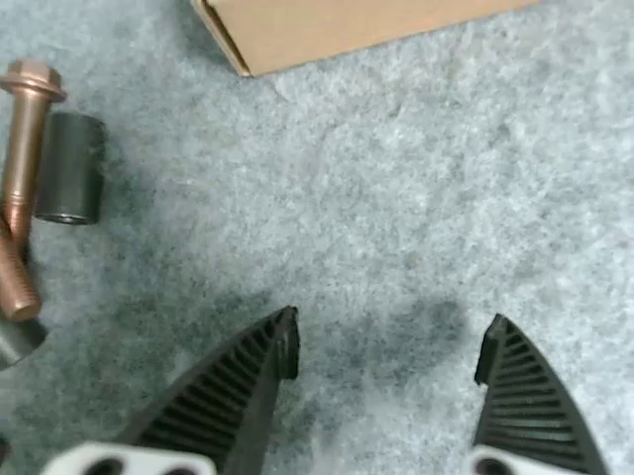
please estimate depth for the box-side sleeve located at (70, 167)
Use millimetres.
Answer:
142
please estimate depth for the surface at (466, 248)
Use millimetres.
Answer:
136
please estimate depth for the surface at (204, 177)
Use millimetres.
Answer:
148
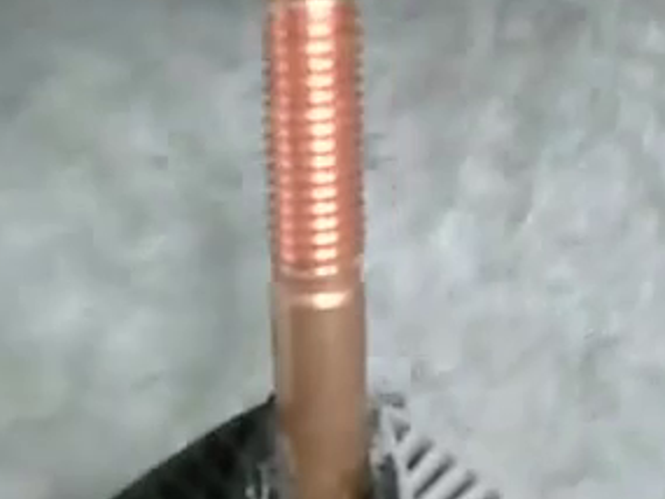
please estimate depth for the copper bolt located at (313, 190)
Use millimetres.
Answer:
111
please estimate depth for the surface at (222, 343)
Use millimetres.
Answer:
181
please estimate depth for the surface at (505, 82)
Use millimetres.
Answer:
161
